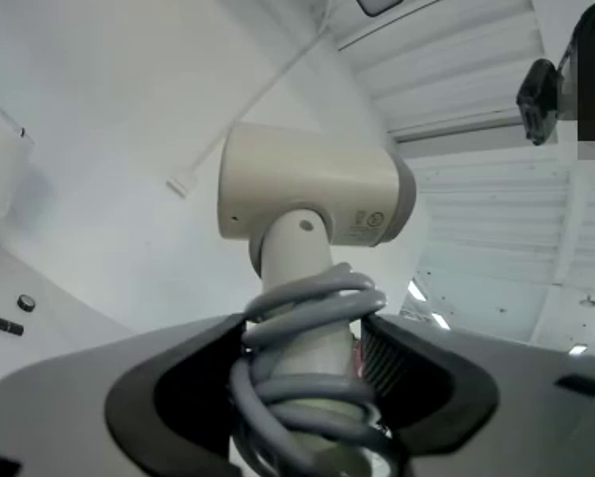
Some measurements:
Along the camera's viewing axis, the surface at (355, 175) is 11.5 cm out.
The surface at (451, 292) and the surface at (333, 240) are 402.3 cm apart.
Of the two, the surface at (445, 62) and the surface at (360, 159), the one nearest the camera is the surface at (360, 159).
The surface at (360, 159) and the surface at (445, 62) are 159.6 cm apart.
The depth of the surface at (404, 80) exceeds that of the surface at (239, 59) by 34.7 cm.
